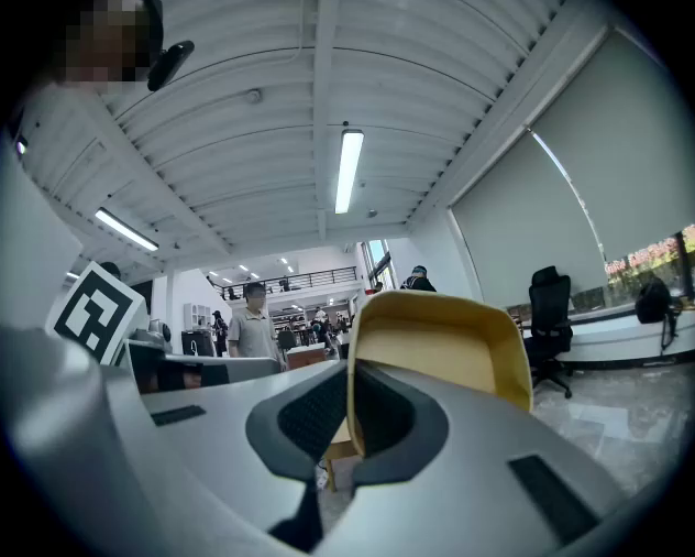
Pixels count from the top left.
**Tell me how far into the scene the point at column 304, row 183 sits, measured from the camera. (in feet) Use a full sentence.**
The camera is separated from the point at column 304, row 183 by 6.6 feet.

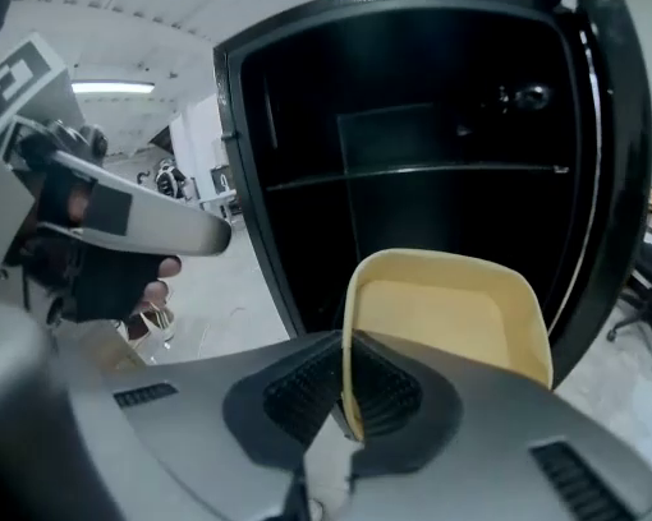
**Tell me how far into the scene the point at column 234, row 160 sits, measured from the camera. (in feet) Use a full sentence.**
The camera is separated from the point at column 234, row 160 by 0.6 feet.

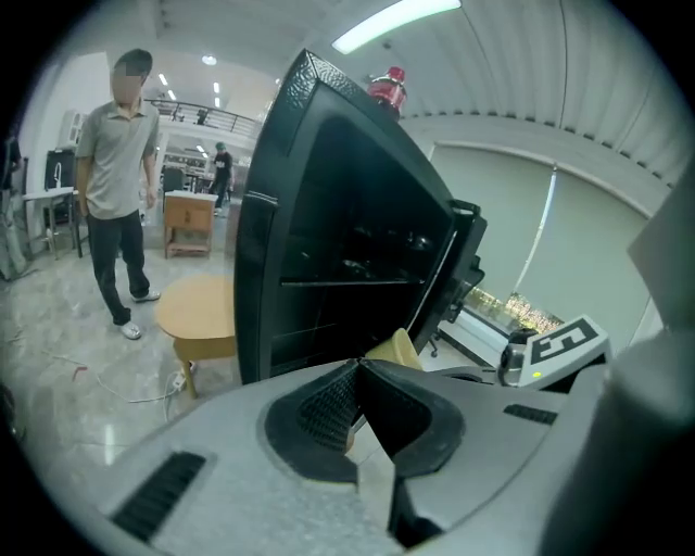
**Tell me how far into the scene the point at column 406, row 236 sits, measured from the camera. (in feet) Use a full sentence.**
The camera is separated from the point at column 406, row 236 by 1.1 feet.

